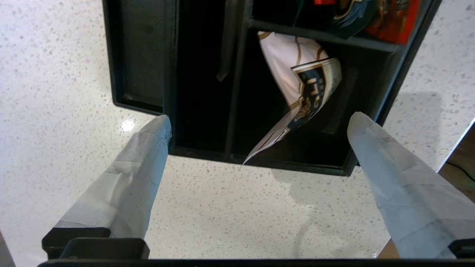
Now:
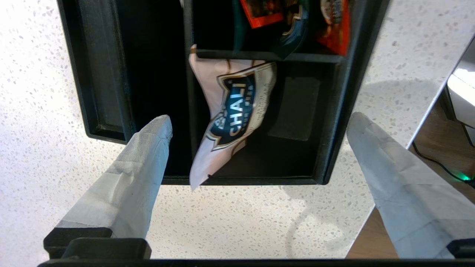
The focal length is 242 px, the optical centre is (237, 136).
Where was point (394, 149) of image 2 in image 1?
on the gripper
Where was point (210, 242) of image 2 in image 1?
[238, 227]
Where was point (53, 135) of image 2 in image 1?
[84, 109]
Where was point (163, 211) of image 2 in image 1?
[190, 192]
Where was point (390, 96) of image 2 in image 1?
[458, 68]
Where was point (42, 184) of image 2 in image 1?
[69, 161]
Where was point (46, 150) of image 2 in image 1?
[76, 125]
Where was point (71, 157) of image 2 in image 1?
[100, 132]
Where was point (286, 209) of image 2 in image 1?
[323, 194]
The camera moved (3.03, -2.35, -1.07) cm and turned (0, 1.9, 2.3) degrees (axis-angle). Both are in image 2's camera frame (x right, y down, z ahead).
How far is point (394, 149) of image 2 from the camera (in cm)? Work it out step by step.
Match in image 1: it moves with the camera, so can't triangulate
Depth ~ 10.1 cm
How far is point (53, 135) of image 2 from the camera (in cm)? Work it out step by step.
Match in image 1: (84, 109)
Lens distortion: small
Without the rotation = (84, 109) rotated by (0, -1.9, -2.3) degrees = (72, 115)
Shift in y = 115 - 135 = -20 px
Pixels from centre = 115 - 136 = -21 px
Depth = (focal length * move down - pixels from centre * move ahead) / shift = (242 * (-2.35) - (-21) * (-1.07)) / (-20) = (-568.7 - 22.47) / (-20) = -591.17 / (-20) = 29.6 cm
